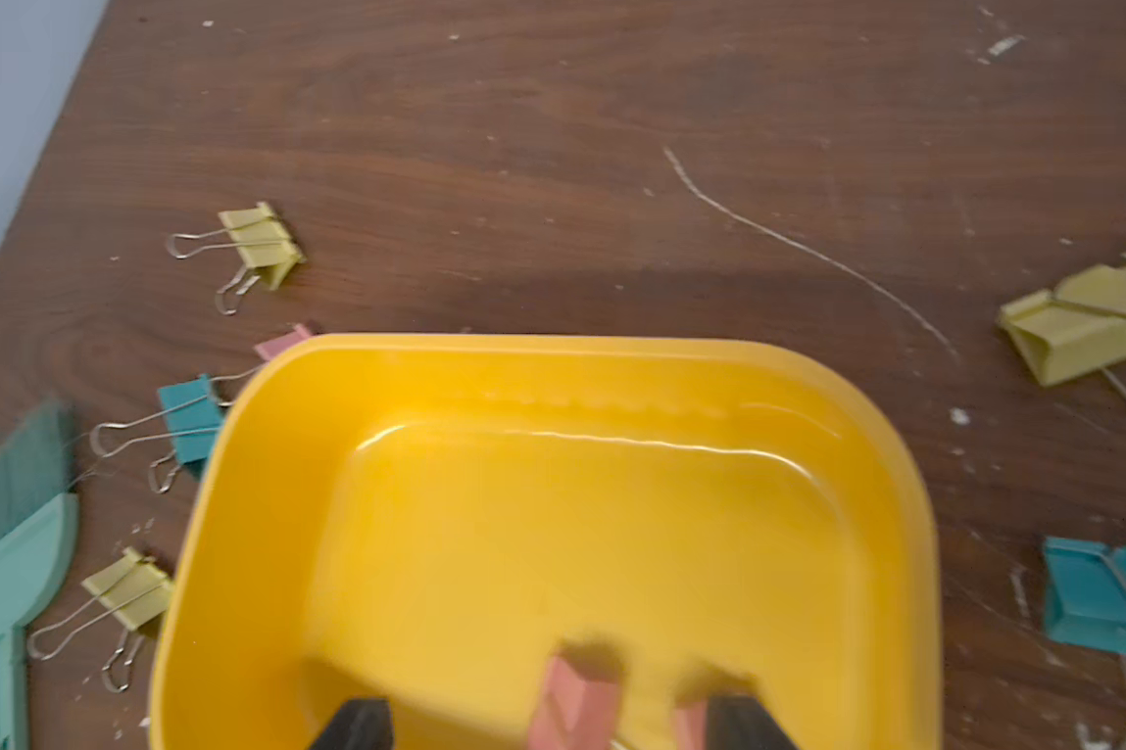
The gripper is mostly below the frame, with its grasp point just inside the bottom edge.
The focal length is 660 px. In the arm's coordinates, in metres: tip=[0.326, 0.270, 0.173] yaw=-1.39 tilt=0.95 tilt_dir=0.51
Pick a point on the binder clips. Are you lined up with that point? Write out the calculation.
Binder clips: at (564, 748)
Where the gripper would land if lowered vertically: (705, 704)
Error right in the image ≈ -0.044 m
Error up in the image ≈ -0.012 m
Image right, in the arm's axes = (cos(yaw), sin(yaw)) = (cos(-1.39), sin(-1.39)) = (0.180, -0.984)
Image up, in the arm's axes = (-sin(yaw), cos(yaw)) = (0.984, 0.180)
Move = error right · image right + error up · image up = -0.044 · (0.180, -0.984) + (-0.012) · (0.984, 0.180) = (-0.020, 0.041) m
New position = tip + move = (0.326, 0.270) + (-0.020, 0.041) = (0.306, 0.311) m
Length of the move = √((-0.020)² + 0.041²) = 0.046 m
Lined up (within 0.02 m)? 0.046 ≥ 0.02, so no
